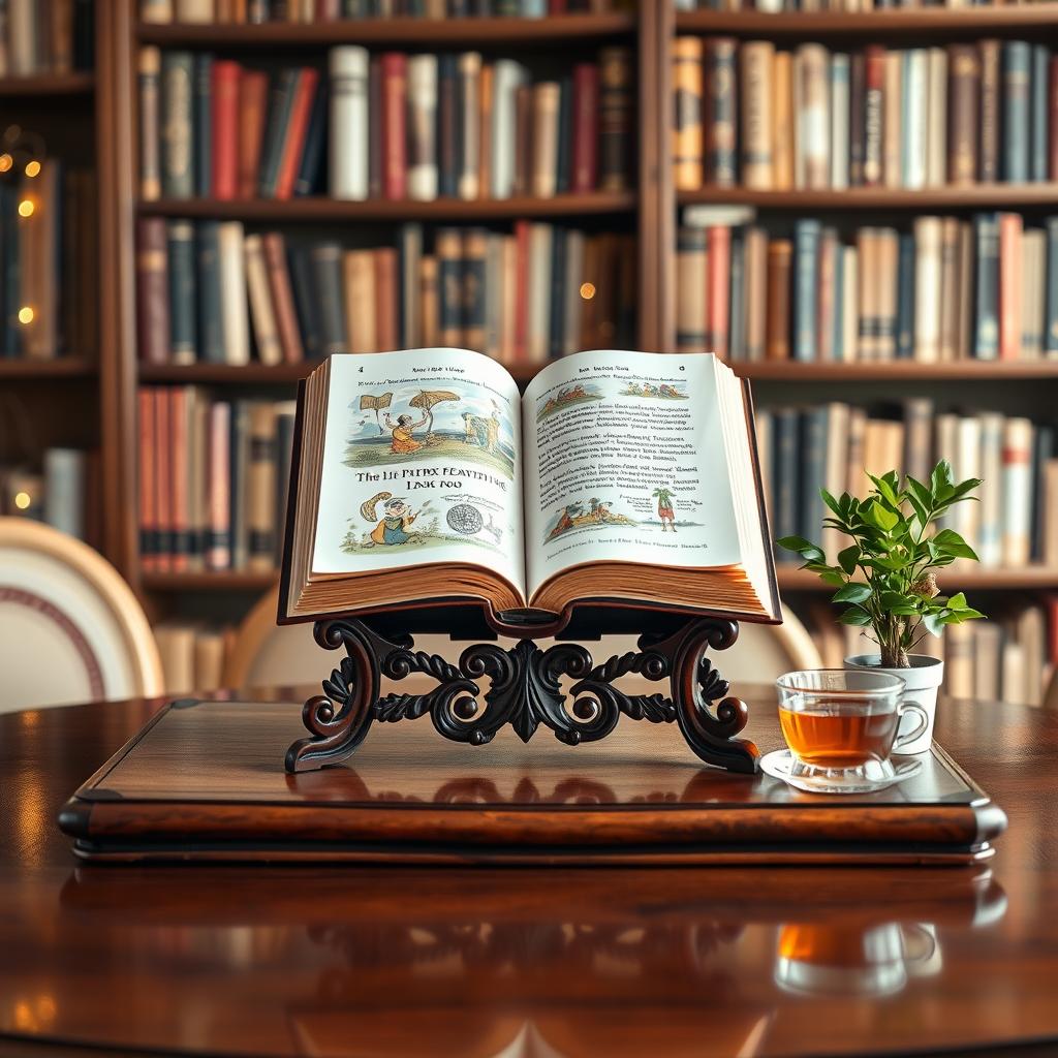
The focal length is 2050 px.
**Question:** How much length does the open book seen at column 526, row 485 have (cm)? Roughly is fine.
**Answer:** About 37 cm, I think.

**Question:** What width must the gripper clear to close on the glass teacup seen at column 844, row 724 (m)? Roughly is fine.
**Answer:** Around 0.11 m, I'd say.

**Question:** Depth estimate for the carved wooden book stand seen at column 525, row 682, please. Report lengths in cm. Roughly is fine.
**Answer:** Close to 160 cm.

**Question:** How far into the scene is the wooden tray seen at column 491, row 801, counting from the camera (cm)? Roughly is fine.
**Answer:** The wooden tray seen at column 491, row 801 sits about 151 cm away.

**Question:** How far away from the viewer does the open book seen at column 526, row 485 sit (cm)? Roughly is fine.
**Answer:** It's 165 cm away.

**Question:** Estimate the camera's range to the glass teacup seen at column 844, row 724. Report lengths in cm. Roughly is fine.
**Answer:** Its depth is about 152 cm.

